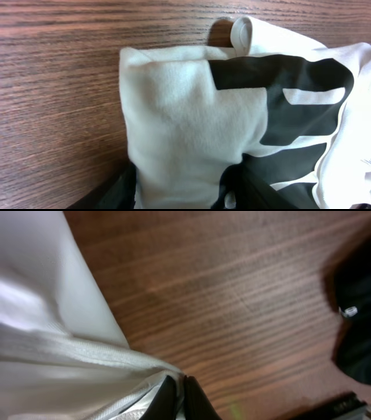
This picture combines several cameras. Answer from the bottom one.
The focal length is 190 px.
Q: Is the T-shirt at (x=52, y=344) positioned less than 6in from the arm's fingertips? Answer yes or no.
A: yes
